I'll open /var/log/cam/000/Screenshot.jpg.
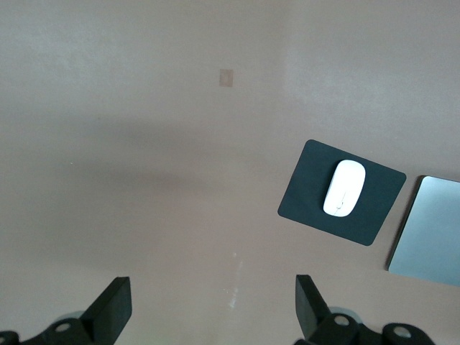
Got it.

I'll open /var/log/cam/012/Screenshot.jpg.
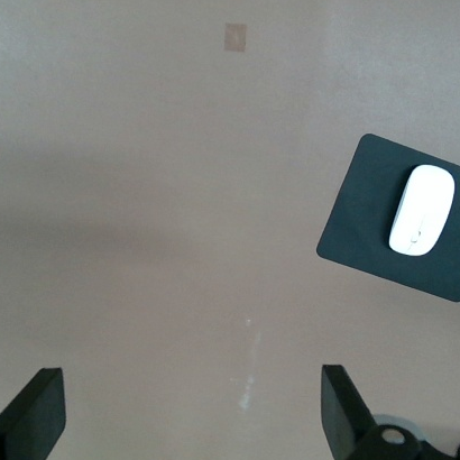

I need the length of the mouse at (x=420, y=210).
Around 11.0 centimetres long.

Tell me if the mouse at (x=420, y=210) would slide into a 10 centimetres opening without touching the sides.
Yes.

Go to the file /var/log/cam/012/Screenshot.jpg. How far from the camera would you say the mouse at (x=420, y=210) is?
Close to 51.6 centimetres.

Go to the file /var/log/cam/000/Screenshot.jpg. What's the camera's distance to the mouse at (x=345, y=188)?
It's roughly 52.0 centimetres from the lens.

